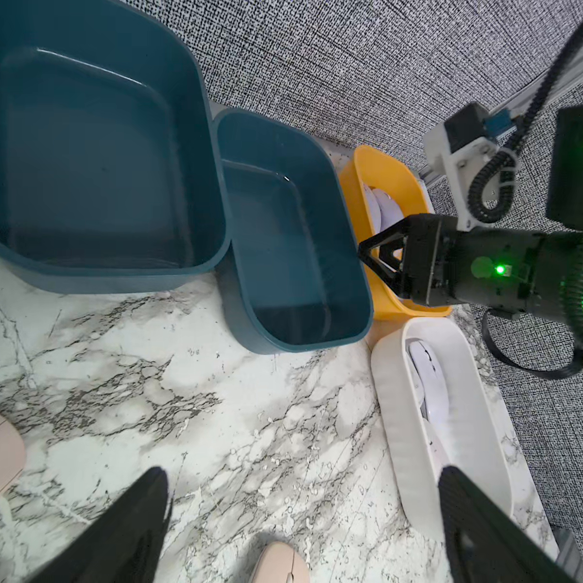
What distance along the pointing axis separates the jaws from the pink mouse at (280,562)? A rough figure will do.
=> About 3 inches
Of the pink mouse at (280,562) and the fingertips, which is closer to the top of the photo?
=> The fingertips
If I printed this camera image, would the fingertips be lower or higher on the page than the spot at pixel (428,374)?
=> Lower
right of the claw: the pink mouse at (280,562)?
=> No
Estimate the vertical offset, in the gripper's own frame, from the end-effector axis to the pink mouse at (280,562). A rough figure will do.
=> 8 inches down
